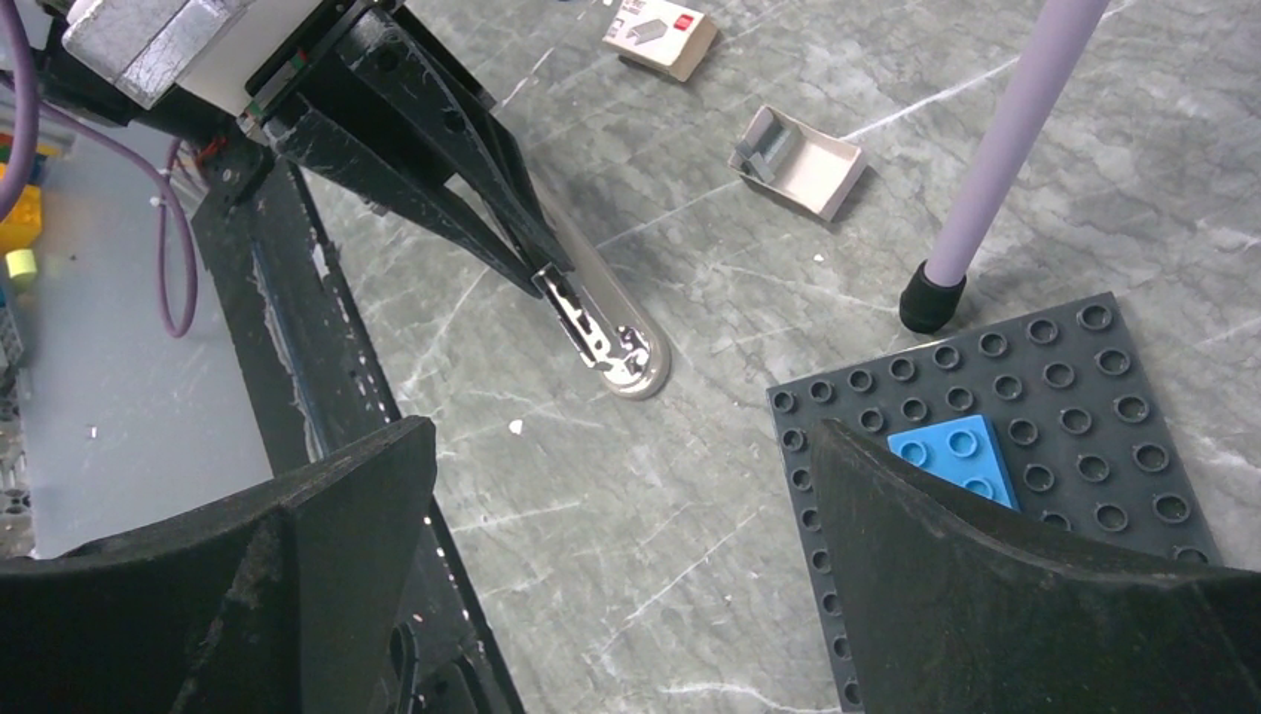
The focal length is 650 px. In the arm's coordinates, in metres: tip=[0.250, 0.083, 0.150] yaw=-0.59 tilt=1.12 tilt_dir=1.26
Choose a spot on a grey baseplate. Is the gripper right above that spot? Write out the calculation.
Grey baseplate: pixel (1044, 371)
Where the gripper would land: (802, 450)
Error right in the image ~ 0.091 m
Error up in the image ~ 0.026 m
Image right, in the arm's axes = (cos(yaw), sin(yaw)) = (cos(-0.59), sin(-0.59)) = (0.831, -0.556)
Image up, in the arm's axes = (-sin(yaw), cos(yaw)) = (0.556, 0.831)
Move = error right * image right + error up * image up = 0.091 * (0.831, -0.556) + 0.026 * (0.556, 0.831) = (0.090, -0.029) m
Target = tip + move = (0.250, 0.083) + (0.090, -0.029) = (0.340, 0.054) m
Distance to move = sqrt(0.090**2 + (-0.029)**2) = 0.095 m
Lined up (within 0.02 m)? 0.095 >= 0.02, so no
